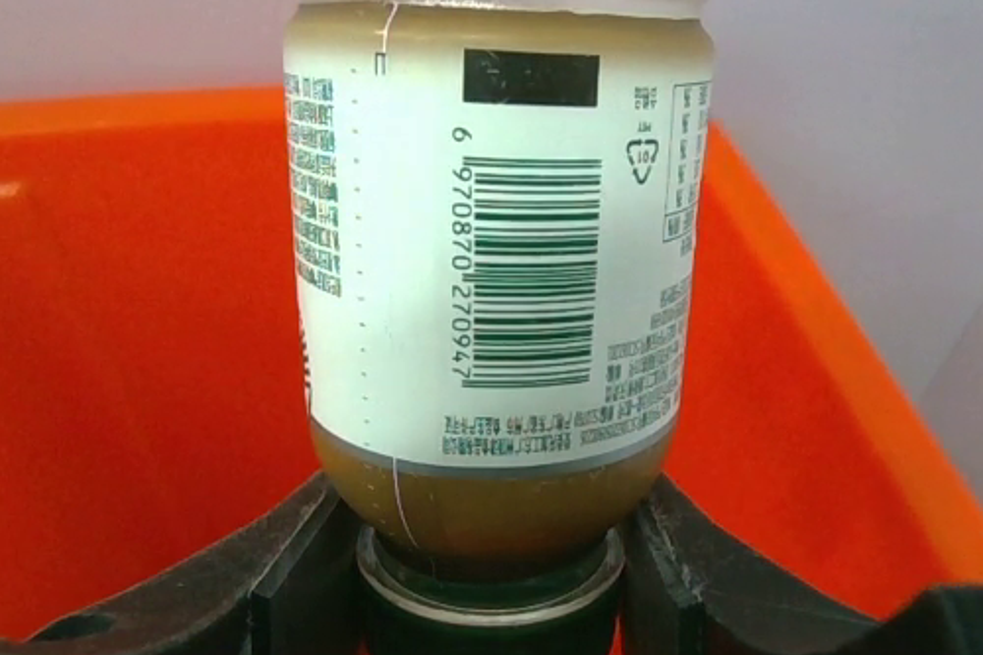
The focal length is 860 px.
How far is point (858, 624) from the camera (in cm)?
7.4
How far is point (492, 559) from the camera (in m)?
0.102
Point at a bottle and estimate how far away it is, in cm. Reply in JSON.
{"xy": [498, 54], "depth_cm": 7.9}
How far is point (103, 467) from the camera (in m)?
0.366
